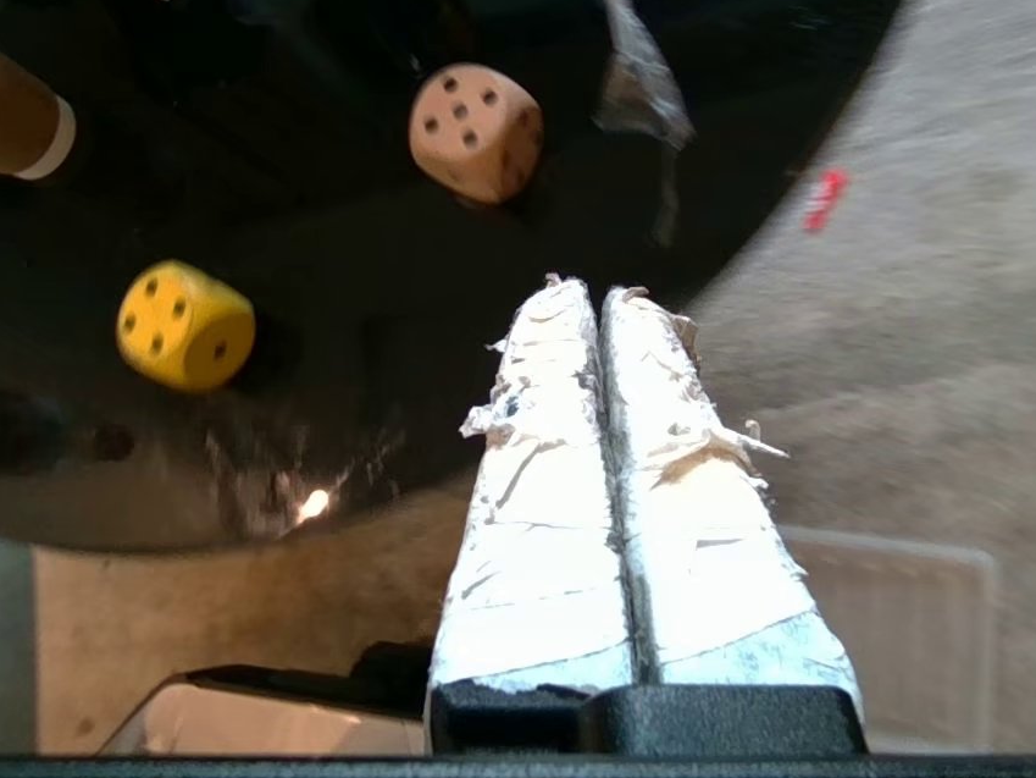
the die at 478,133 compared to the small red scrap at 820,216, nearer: the die
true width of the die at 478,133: 6.9 cm
